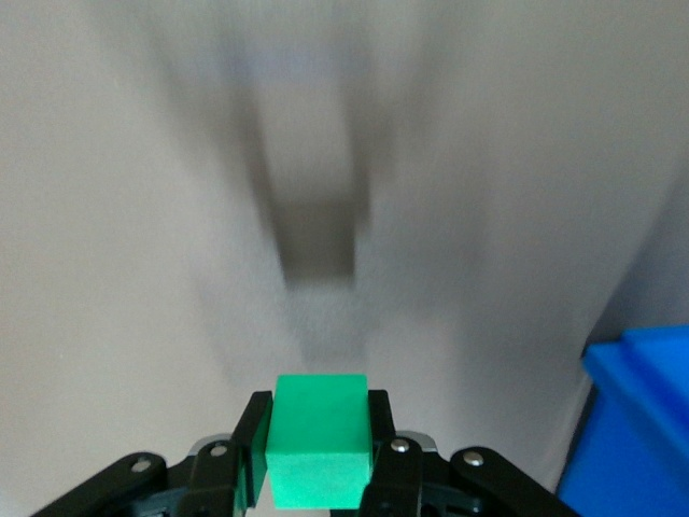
Report the depth value at the point at (669, 406).
Estimated at 8.7 in.
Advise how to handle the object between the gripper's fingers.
Keep a steady, even grip on its opposite sides so it doesn't slip or twist.
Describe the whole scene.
A black robot gripper at the bottom of the view is holding a green block between its fingers. Behind it is a plain, pale surface with soft shadows falling across it. Part of a bright blue object shows at the lower right.
Judge whether the green cube at (319, 453) lies more than 13 in away from the camera. Answer yes or no.
no
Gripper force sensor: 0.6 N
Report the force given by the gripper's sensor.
0.6 N
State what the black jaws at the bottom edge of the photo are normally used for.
Gripping and holding objects
